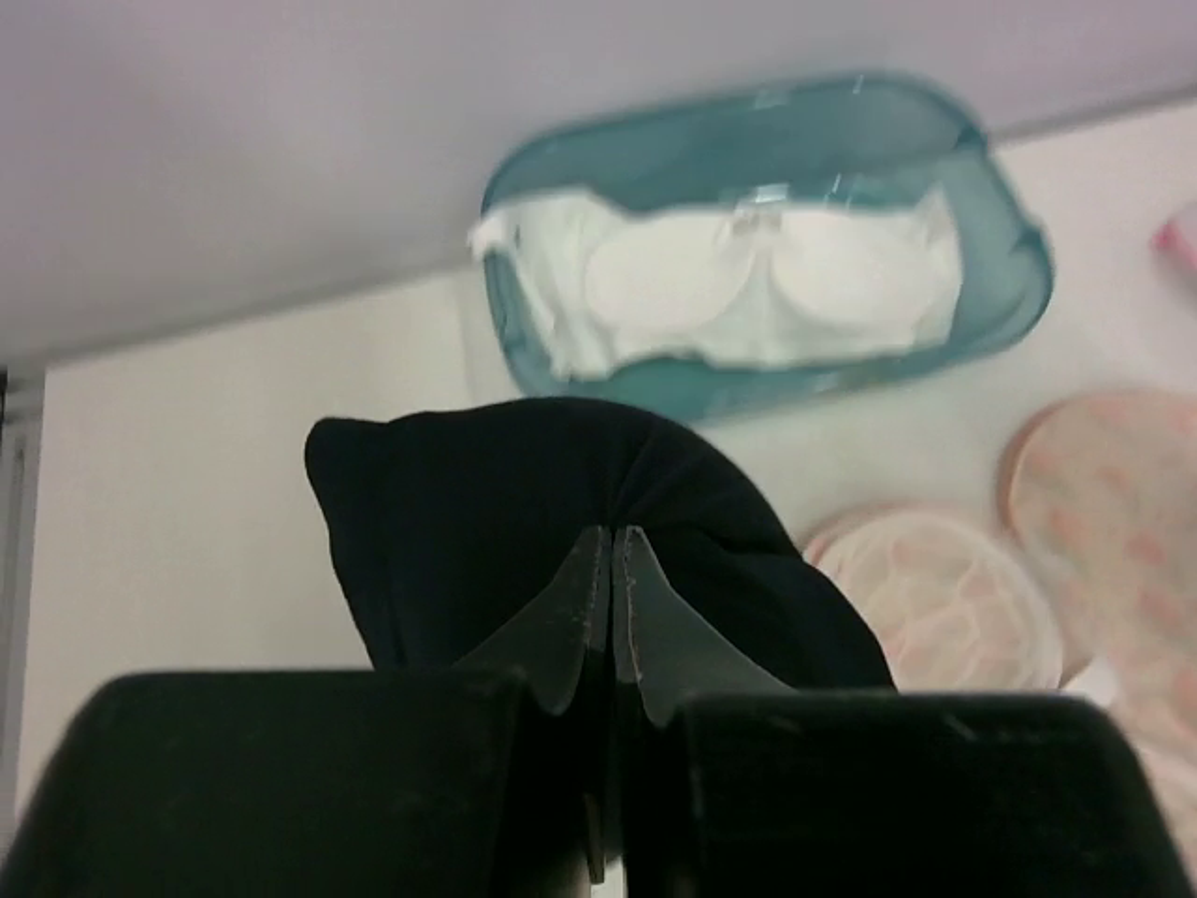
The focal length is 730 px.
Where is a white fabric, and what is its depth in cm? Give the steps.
Location: (767, 285)
Opposite edges: (522, 284), (960, 284)
Span in pixels = 960 − 522 = 438 px
Real span ≈ 31.9 cm
Distance = focal length × real span ÷ span in pixels = 730 × 31.9 ÷ 438 = 53.2 cm
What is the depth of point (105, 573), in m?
0.50
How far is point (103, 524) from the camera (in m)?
0.52
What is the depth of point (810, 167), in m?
0.58
